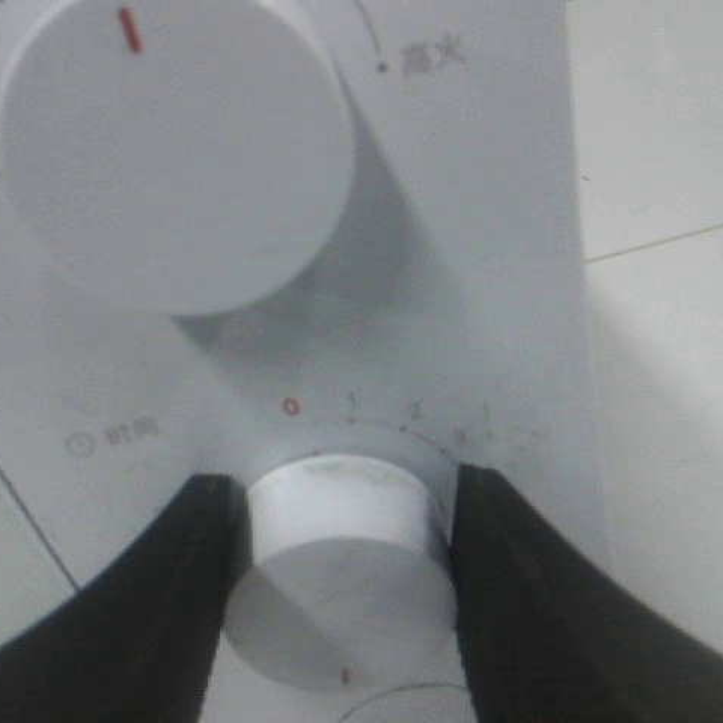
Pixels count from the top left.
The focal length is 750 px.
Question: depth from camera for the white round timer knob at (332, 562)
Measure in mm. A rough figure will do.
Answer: Around 106 millimeters.

